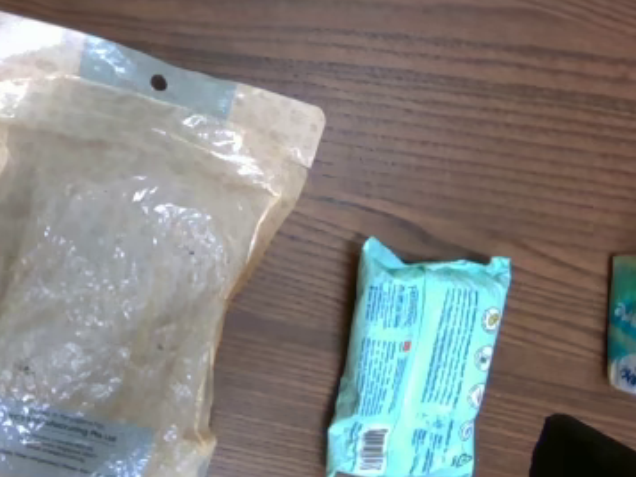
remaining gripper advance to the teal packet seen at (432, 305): 7 inches
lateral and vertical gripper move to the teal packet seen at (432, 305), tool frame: 3 inches right / 3 inches down
